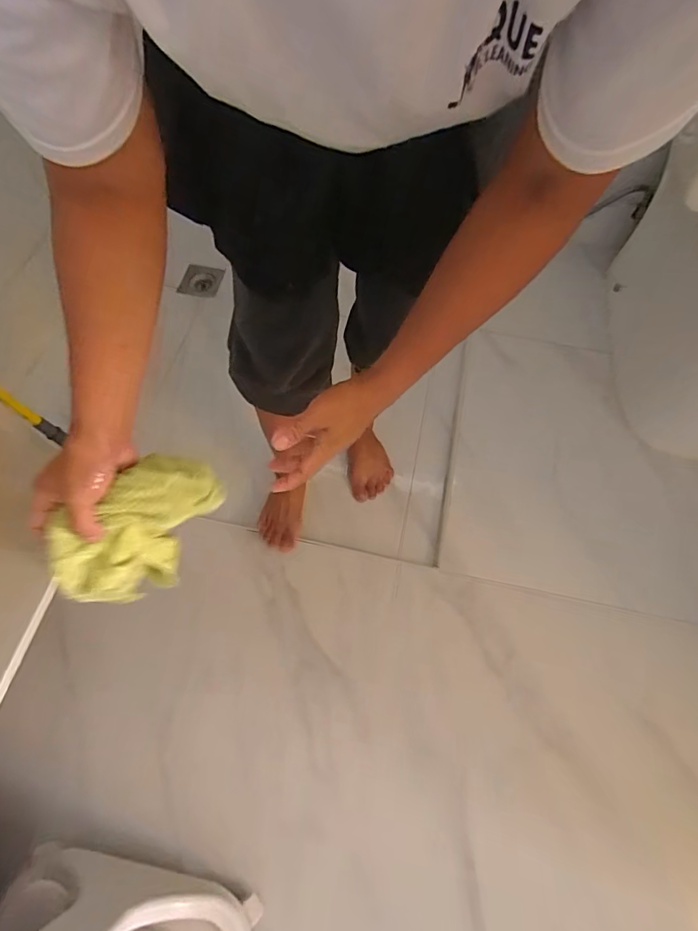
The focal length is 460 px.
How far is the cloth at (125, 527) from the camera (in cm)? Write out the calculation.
Edges: (54, 583), (218, 481)
Actual size ≈ 18.6 cm
Apparent size = sqrt((218 - 54)^2 + (583 - 481)^2) = 193 px
Distance from the camera = focal length * actual size / apparent size = 460 * 18.6 / 193 = 44.3 cm
